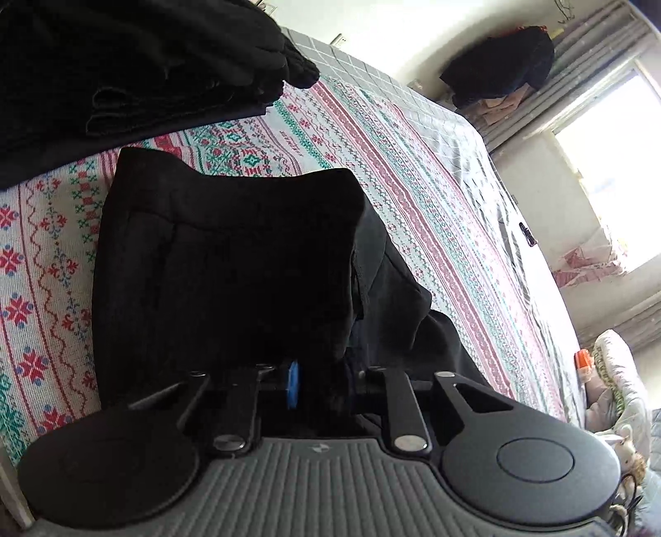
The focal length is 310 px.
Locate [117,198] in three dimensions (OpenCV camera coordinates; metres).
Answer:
(-0.102, -0.042, 0.126)

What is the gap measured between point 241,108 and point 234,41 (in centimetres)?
8.2

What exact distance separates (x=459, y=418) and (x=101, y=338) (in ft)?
0.451

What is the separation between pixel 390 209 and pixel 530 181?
2284 millimetres

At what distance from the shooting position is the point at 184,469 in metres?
0.049

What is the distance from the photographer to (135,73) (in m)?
0.135

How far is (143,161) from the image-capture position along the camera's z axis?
5.39 inches

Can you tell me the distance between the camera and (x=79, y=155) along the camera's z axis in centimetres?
13.2

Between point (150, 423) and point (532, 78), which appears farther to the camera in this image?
point (532, 78)

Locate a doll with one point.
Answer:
(620,446)

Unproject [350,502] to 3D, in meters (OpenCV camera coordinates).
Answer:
(0.005, 0.038, 0.044)

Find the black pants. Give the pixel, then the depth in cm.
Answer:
[231,264], 15.7 cm

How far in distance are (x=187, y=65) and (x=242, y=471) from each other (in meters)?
0.228

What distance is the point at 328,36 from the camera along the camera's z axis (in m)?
1.144

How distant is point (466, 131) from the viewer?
1.106m

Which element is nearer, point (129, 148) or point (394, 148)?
point (129, 148)

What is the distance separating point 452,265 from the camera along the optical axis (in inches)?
14.96

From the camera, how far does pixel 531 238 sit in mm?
1067

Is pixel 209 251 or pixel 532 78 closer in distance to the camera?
pixel 209 251
